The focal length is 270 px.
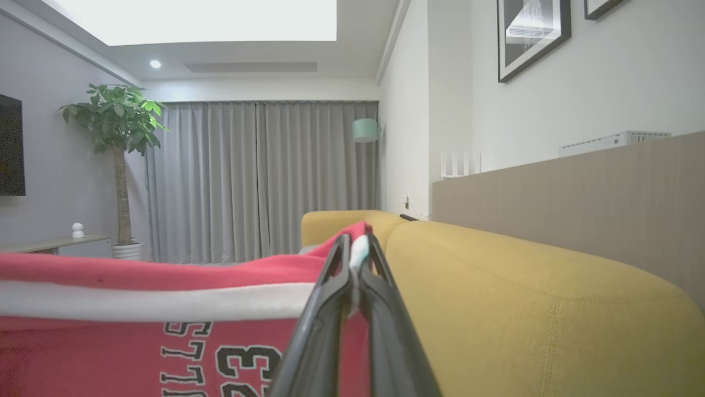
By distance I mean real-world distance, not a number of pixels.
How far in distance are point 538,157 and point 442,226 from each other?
0.52 m

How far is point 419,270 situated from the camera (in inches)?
34.15

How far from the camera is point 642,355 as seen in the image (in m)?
0.34

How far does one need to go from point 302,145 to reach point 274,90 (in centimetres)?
72.9

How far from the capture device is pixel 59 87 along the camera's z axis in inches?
87.02

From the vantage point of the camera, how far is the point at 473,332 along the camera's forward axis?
0.51 meters

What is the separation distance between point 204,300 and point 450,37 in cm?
198.9

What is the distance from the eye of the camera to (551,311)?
0.38m

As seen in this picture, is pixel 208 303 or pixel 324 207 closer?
pixel 208 303

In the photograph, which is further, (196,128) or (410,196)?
(196,128)

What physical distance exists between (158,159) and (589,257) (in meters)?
4.15

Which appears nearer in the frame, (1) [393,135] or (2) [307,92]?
(1) [393,135]

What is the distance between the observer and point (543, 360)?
36.5 cm

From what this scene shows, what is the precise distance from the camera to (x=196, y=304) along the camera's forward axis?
109mm

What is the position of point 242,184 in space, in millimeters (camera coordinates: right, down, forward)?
(-1410, -459, 3450)

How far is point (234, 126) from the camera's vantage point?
3405 mm

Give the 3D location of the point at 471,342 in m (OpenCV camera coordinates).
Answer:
(0.226, 0.230, 0.514)

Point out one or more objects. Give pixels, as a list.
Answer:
- garment (138, 309)
